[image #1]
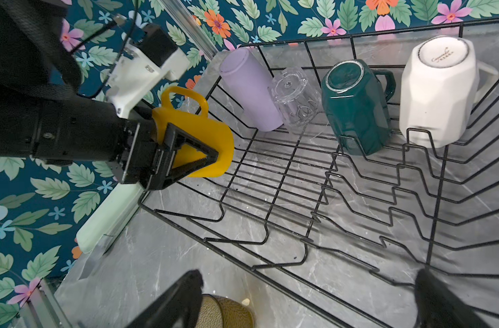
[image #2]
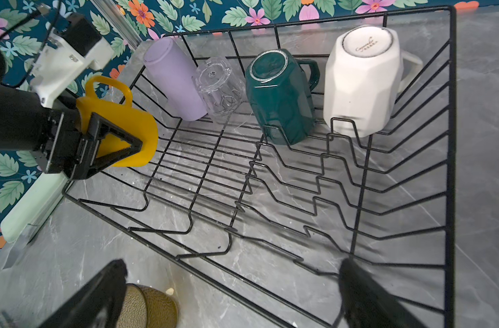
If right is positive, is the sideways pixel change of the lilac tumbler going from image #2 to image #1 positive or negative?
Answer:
Positive
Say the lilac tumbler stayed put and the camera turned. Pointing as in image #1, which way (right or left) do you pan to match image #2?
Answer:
Right
